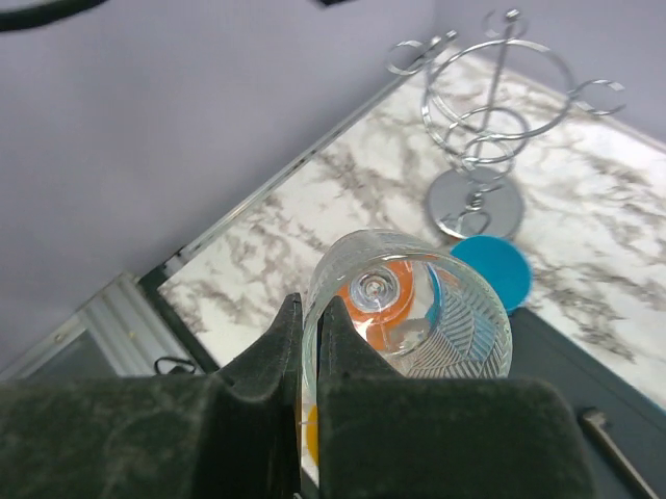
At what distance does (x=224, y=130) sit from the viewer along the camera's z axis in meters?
0.610

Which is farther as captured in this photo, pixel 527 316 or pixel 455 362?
pixel 527 316

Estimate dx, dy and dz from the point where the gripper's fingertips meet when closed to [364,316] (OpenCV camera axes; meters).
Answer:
(0.019, 0.011, 0.044)

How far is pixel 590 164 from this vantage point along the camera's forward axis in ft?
2.091

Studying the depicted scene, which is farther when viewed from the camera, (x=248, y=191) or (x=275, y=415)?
(x=248, y=191)

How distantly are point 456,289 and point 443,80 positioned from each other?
2.276 ft

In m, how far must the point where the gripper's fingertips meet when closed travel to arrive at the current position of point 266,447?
0.087

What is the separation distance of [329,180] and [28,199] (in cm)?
41.4

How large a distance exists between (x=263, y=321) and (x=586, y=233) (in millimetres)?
483

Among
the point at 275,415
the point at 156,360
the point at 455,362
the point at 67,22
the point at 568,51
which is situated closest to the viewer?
the point at 275,415

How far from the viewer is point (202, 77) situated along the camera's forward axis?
0.532 meters

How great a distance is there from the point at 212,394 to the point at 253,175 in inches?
27.56

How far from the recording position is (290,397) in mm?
89

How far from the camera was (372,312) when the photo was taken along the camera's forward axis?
19.3 centimetres

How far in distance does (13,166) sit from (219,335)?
31.7 centimetres

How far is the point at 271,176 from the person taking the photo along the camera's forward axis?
0.745 m

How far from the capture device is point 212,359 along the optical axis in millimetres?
570

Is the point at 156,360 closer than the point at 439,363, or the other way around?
the point at 439,363

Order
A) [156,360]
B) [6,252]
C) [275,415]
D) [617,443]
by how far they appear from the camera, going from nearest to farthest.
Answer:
[275,415], [617,443], [6,252], [156,360]

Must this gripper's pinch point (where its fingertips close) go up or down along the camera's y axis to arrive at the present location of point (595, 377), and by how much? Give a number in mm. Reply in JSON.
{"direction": "down", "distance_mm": 123}

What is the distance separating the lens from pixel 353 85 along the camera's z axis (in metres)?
0.757

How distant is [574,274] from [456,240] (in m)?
0.166

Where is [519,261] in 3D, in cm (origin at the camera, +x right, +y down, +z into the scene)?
(18.6, 0.9, 41.1)

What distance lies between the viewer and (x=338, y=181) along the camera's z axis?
26.90 inches

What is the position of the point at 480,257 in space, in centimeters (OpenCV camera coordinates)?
(15.3, 0.5, 43.2)

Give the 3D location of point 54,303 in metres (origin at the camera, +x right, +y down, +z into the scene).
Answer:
(-0.410, 0.074, 0.588)

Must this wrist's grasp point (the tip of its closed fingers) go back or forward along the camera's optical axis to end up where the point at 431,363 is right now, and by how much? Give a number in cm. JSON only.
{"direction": "forward", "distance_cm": 2.9}
